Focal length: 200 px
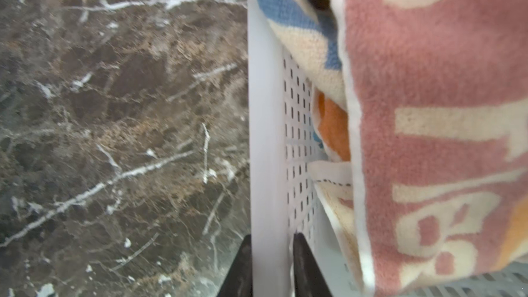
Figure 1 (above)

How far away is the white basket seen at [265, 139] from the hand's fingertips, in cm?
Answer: 5.0 centimeters.
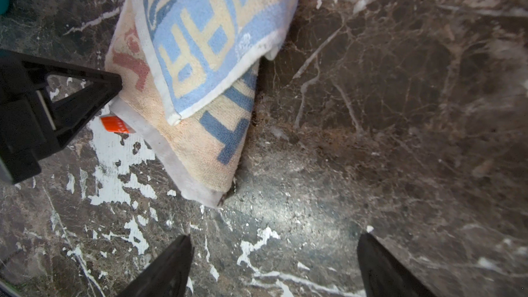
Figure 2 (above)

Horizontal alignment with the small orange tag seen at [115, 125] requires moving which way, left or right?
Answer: Left.
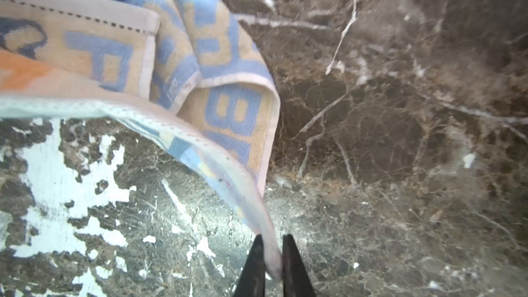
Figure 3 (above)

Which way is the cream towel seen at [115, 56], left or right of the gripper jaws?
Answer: Left.
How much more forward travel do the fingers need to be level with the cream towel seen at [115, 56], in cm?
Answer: 7.3 centimeters.
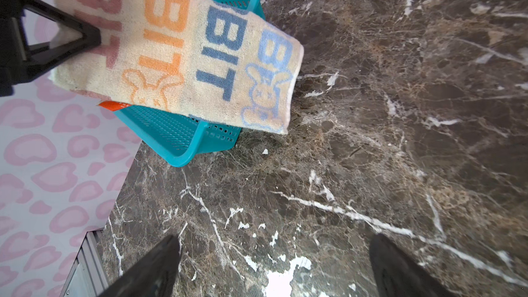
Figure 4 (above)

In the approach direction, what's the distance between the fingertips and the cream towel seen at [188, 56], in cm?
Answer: 16.8 centimeters.
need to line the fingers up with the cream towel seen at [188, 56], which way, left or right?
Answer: Left.
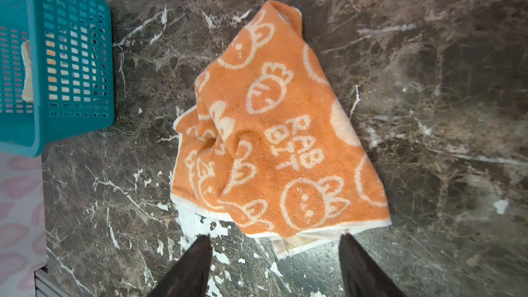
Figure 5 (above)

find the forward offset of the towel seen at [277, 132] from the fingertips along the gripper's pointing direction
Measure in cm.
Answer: 11.2 centimeters.
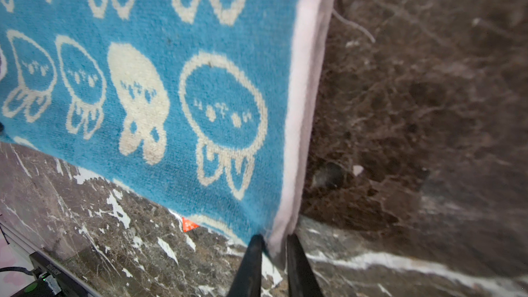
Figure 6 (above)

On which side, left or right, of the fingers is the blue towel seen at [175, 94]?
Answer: Left.
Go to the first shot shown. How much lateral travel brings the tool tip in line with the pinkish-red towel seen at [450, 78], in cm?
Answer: Right by 5.9 centimeters.
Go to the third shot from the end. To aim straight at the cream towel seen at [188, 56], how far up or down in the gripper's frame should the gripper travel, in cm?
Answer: Up by 6.0 centimeters.
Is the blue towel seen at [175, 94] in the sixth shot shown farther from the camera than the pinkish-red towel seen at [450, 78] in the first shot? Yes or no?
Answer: Yes.
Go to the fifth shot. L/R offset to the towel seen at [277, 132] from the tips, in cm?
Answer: Right by 0.6 centimeters.
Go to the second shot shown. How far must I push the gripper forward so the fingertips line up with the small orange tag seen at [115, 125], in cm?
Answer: 11.6 centimeters.
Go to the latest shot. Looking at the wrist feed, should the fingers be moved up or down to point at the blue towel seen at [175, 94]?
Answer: Up.
